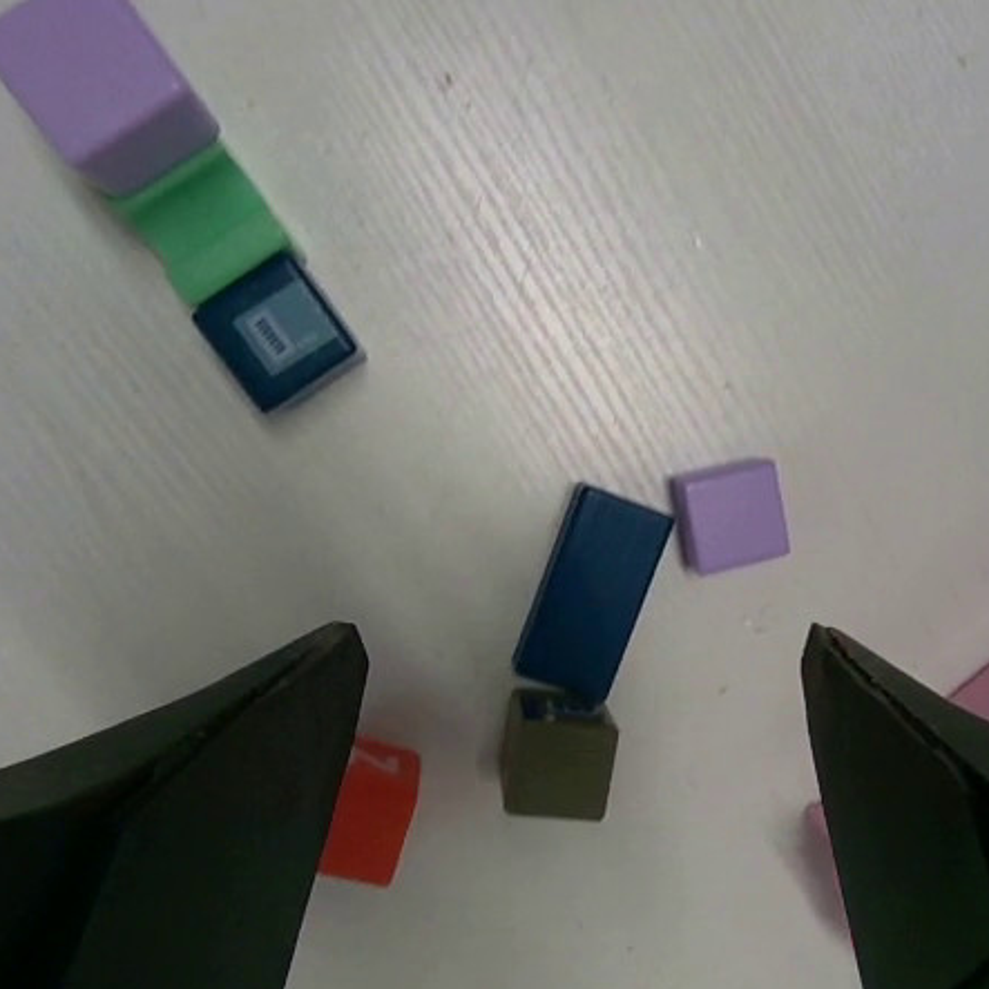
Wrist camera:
Question: If you pan a magnifier upward starting at the photo's bottom edge, which of the dark block located at x=561, y=742 or the blue block located at x=610, y=541 does it pass over first?
Answer: The dark block.

Question: Which side edge, left or right, could the purple cube located at x=85, y=65 reach with the shorter sideways trip?
Answer: Left.

Question: To guard the blue block located at x=610, y=541 against a sideways collision with the purple cube located at x=85, y=65, on which side of the blue block located at x=610, y=541 should a bumper go, left or right?
Answer: Left.

